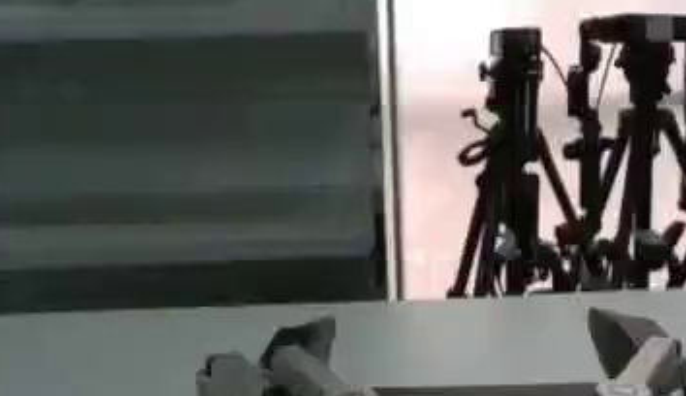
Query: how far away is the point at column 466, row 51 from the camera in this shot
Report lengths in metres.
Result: Approximately 1.54 m
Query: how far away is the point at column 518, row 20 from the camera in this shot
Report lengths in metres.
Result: Approximately 1.53 m
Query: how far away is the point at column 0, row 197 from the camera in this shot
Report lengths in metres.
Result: Approximately 1.50 m
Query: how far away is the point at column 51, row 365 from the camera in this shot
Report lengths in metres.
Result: Approximately 0.51 m
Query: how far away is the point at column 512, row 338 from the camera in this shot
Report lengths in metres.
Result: Approximately 0.48 m
